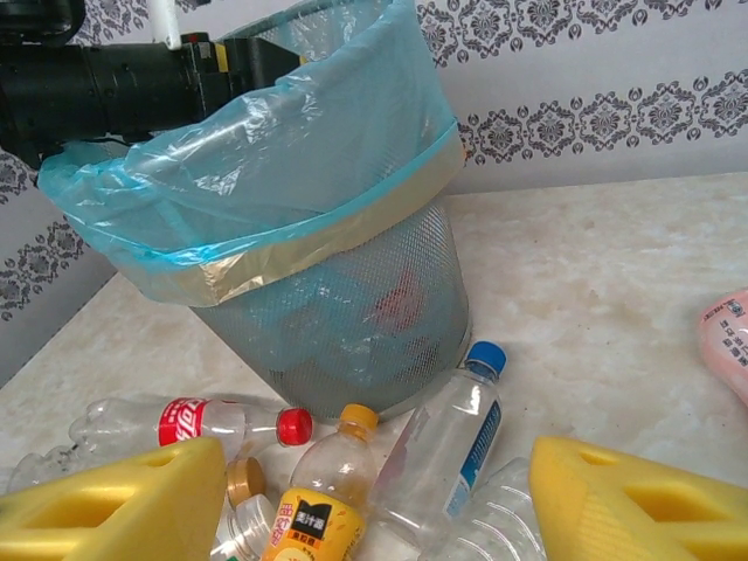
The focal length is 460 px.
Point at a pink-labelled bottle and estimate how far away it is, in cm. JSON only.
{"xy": [118, 429], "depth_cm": 43.1}
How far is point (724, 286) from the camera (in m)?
0.400
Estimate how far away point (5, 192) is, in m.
0.698
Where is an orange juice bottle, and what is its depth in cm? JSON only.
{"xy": [318, 526], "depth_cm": 29.3}
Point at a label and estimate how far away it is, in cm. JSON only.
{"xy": [463, 485], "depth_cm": 31.0}
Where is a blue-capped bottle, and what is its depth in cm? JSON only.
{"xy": [429, 473], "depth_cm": 31.9}
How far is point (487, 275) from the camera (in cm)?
50.2
